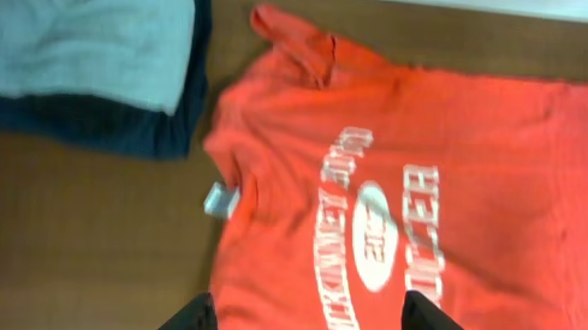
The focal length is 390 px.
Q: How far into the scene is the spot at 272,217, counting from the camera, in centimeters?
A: It's 50 centimeters away.
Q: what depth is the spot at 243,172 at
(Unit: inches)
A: Its depth is about 20 inches.
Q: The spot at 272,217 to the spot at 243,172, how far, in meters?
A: That's roughly 0.07 meters.
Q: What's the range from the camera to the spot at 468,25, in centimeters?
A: 60 centimeters.
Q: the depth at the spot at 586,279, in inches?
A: The camera is 21 inches from the spot at 586,279.
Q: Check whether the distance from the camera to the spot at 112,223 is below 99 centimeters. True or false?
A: True
